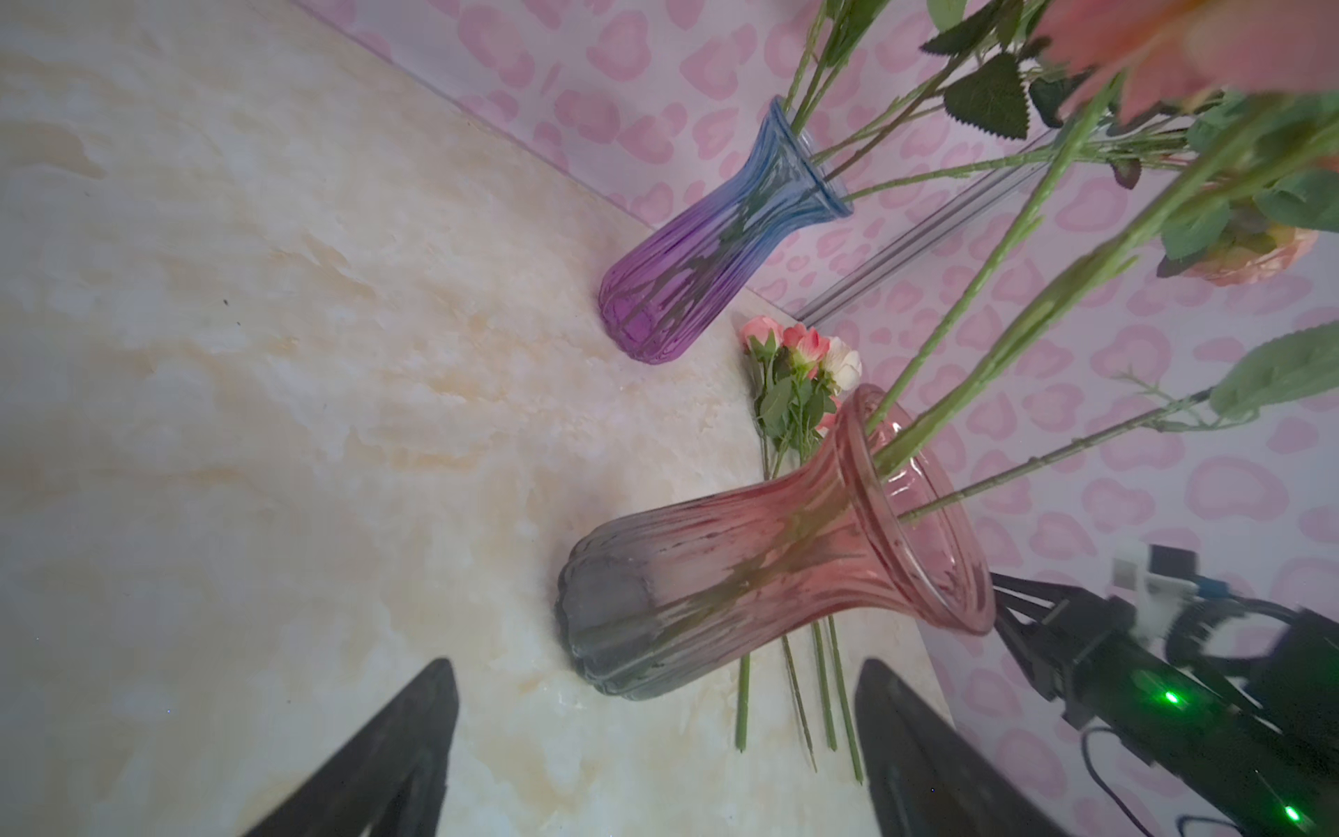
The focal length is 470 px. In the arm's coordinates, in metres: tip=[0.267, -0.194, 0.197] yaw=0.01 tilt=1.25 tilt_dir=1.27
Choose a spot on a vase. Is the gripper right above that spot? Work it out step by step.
Vase: at (704, 577)
Where the gripper would land: (353, 758)
Error right in the image ≈ 0.105 m
Error up in the image ≈ 0.067 m
Image right, in the arm's axes = (cos(yaw), sin(yaw)) = (cos(0.01), sin(0.01)) = (1.000, 0.010)
Image up, in the arm's axes = (-sin(yaw), cos(yaw)) = (-0.010, 1.000)
Move = error right × image right + error up × image up = 0.105 × (1.000, 0.010) + 0.067 × (-0.010, 1.000) = (0.104, 0.068) m
Goal = tip + move = (0.267, -0.194) + (0.104, 0.068) = (0.371, -0.126) m
Distance to move = √(0.104² + 0.068²) = 0.124 m
Lined up (within 0.02 m)? 0.124 ≥ 0.02, so no
